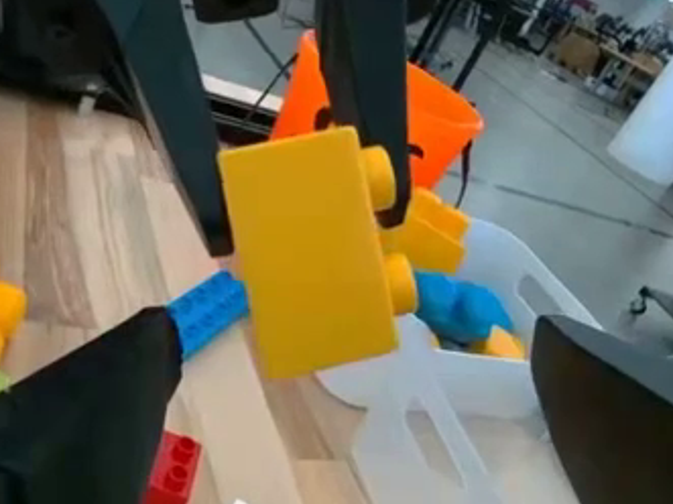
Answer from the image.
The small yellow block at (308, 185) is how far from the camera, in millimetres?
90 millimetres
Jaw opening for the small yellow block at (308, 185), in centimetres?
1.9 centimetres
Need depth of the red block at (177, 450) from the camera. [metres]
0.290 metres
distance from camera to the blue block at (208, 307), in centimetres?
40.6 centimetres
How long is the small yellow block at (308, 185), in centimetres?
3.2 centimetres
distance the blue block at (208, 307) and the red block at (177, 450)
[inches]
4.9 inches
